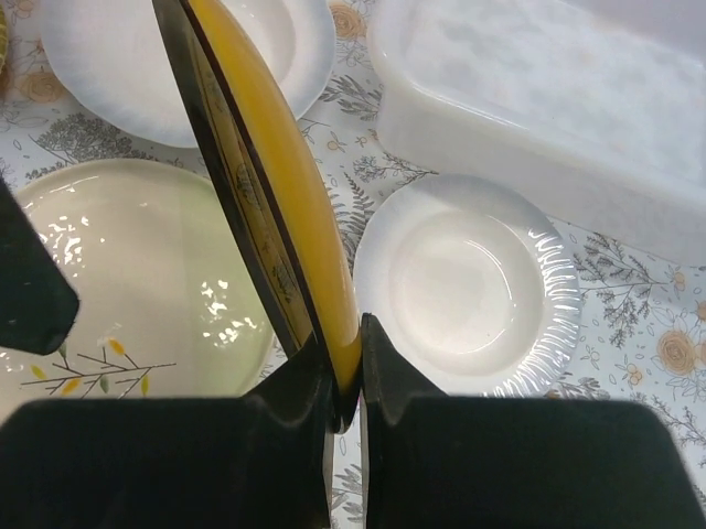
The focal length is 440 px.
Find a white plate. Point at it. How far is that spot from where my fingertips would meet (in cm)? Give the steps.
Where the fingertips would meet: at (349, 325), depth ≈ 14.9 cm
White plate: at (467, 278), depth ≈ 34.4 cm
Forward = object depth − fingertip depth = 34.4 − 14.9 = 19.5 cm
Right of the fingertips ≈ 9.2 cm
Down from the fingertips ≈ -1.2 cm
Straight-line distance = √(forward² + right² + down²) = √(19.5² + 9.2² + (-1.2)²) = 21.6 cm
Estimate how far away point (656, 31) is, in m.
0.457
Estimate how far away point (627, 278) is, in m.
0.391
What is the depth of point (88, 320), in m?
0.289
